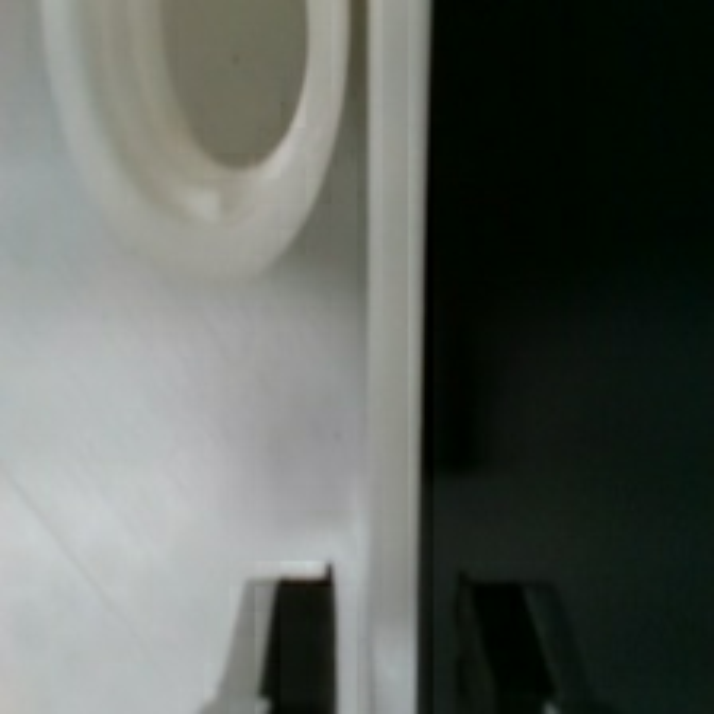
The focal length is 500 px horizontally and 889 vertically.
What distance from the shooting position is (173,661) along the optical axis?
0.336 ft

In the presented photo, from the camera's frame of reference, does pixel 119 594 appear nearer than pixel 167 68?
No

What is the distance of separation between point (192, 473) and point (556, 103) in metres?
0.07

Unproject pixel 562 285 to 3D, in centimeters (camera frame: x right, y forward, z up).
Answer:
(3.5, 8.9, 0.7)

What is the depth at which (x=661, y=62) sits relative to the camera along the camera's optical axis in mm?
82

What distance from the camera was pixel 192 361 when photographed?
0.290 ft

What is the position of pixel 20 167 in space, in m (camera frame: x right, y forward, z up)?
(-0.055, 0.082, 0.017)

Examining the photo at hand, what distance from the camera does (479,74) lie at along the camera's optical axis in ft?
0.27

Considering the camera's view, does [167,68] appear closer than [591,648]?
Yes

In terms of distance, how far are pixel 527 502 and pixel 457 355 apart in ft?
0.07

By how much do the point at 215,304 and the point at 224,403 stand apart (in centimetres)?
1.0

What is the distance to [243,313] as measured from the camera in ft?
0.28

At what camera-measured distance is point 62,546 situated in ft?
0.32

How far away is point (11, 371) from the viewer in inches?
3.50

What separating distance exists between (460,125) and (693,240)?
0.04 metres

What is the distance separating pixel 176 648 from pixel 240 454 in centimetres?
2.9

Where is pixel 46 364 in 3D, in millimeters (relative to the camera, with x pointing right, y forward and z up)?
(-55, 88, -1)

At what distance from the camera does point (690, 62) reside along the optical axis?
8.2 cm

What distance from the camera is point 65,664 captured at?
0.340 feet
